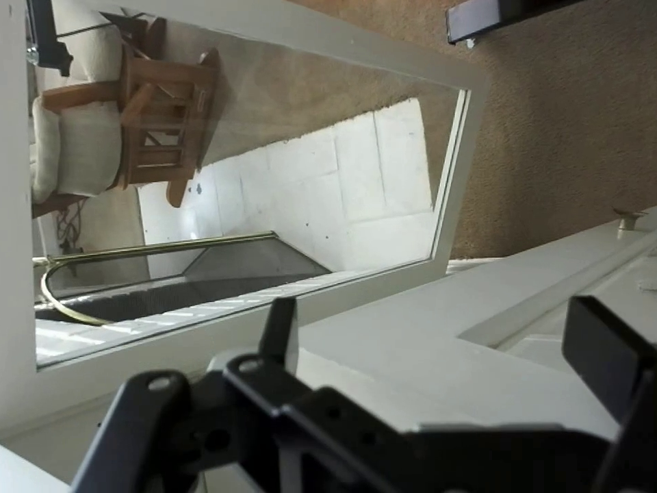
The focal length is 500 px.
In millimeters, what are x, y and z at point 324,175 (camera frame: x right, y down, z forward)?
(-12, -237, 1678)

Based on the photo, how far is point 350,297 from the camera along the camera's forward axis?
39.47 inches

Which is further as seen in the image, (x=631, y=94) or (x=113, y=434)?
(x=631, y=94)

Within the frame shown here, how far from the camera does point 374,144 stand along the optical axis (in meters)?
1.526

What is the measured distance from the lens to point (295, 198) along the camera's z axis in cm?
178.3

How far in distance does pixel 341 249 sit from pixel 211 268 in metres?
0.508

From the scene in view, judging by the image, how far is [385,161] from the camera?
4.939 feet

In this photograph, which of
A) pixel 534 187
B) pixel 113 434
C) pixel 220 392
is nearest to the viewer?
pixel 113 434

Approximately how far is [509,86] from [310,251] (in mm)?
857

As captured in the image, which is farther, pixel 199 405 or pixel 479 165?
pixel 479 165

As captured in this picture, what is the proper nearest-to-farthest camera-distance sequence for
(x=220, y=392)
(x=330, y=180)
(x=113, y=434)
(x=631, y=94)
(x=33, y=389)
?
(x=113, y=434) → (x=220, y=392) → (x=33, y=389) → (x=631, y=94) → (x=330, y=180)

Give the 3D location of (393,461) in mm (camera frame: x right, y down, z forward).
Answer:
(10, 33, 77)

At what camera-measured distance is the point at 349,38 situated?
2.422 ft

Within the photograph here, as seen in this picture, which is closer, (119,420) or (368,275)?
(119,420)

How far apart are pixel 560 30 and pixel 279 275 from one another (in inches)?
45.87

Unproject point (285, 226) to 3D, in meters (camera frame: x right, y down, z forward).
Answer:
(-0.156, -0.071, 1.843)

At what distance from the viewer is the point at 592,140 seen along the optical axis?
1114 millimetres

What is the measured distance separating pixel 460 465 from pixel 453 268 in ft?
4.145

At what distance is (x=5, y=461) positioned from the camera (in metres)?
0.421

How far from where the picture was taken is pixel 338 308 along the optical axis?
0.977 metres

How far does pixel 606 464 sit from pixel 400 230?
144.5 centimetres

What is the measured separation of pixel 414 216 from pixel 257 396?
139.3 centimetres

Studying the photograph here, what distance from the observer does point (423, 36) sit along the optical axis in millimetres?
1342
